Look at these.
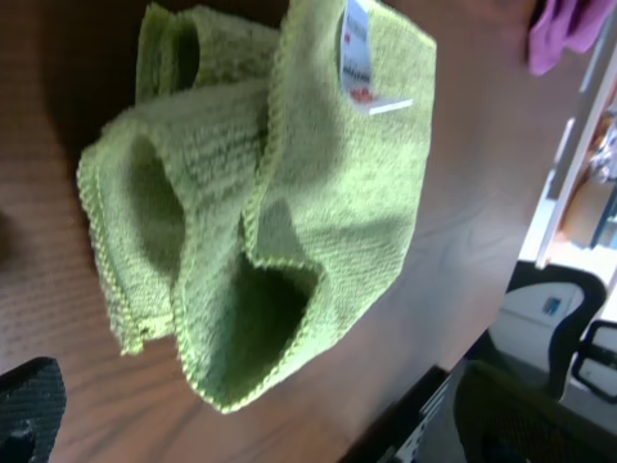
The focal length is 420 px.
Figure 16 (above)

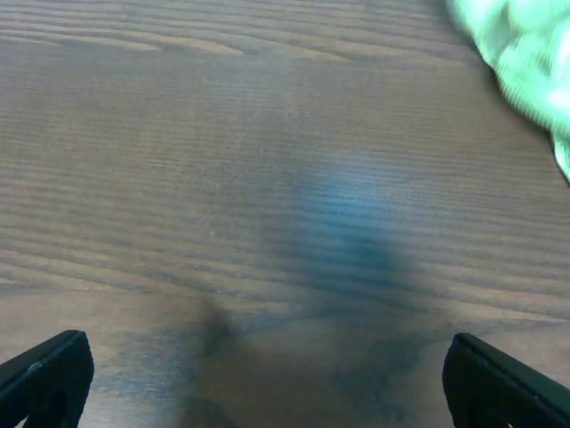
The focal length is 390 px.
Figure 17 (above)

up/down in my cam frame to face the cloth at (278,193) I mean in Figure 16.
up
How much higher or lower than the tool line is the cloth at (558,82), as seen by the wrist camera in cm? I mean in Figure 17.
up 4.0
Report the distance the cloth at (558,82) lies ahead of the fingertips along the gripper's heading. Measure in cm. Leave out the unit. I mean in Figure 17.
19.4
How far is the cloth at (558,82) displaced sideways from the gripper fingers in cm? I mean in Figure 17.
right 19.4
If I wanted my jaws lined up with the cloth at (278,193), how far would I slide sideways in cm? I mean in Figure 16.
right 0.7
